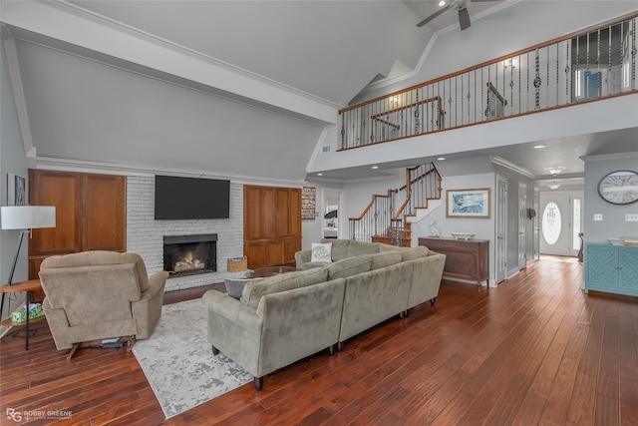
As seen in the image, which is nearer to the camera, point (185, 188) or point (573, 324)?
point (573, 324)

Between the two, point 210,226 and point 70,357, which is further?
point 210,226

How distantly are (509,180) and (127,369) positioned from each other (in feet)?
24.6

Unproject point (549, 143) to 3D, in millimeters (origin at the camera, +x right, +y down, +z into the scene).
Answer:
(3251, -983, 4027)

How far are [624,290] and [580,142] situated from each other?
9.64 ft

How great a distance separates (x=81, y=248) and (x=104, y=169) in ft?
4.94

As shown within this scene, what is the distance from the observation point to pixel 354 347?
314 cm

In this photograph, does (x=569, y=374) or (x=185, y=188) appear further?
(x=185, y=188)

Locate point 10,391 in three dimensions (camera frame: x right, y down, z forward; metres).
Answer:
(-2.55, 1.48, 2.36)

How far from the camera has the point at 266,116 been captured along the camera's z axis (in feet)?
19.5

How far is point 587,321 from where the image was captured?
152 inches

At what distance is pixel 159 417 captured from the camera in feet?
6.73

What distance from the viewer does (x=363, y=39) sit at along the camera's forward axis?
19.4 ft

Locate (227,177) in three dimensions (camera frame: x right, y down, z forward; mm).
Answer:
(-2207, -868, 6918)

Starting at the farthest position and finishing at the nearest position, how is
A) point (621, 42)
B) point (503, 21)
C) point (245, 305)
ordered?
point (503, 21), point (621, 42), point (245, 305)

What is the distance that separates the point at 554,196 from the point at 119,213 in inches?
494

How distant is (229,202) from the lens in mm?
6949

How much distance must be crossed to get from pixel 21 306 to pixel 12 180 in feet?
5.56

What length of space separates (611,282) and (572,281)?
1027 mm

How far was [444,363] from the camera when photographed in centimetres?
280

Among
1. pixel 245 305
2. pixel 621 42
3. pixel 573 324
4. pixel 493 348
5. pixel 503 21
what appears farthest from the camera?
pixel 503 21

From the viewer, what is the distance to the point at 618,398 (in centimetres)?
227

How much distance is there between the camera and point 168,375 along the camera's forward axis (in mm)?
2590
